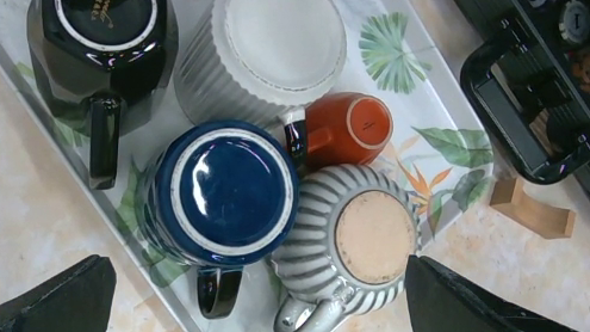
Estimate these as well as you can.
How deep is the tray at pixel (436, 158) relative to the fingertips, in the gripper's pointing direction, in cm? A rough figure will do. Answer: Counting only the direction the gripper points, the tray at pixel (436, 158) is ahead of the jaw tips by 23 cm.
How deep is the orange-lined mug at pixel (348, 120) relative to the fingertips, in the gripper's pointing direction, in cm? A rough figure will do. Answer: Counting only the direction the gripper points, the orange-lined mug at pixel (348, 120) is ahead of the jaw tips by 19 cm.
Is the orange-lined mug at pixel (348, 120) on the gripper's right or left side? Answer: The orange-lined mug at pixel (348, 120) lies to the gripper's right.
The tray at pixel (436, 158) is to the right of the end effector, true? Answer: yes
